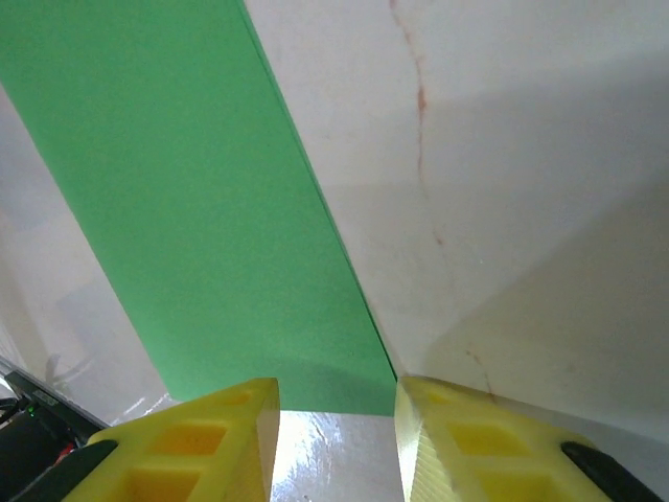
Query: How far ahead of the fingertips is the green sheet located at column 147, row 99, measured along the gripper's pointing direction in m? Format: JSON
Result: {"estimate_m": 0.031}
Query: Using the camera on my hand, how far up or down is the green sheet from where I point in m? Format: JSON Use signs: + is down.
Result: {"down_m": -0.061}
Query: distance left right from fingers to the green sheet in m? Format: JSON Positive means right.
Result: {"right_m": -0.045}
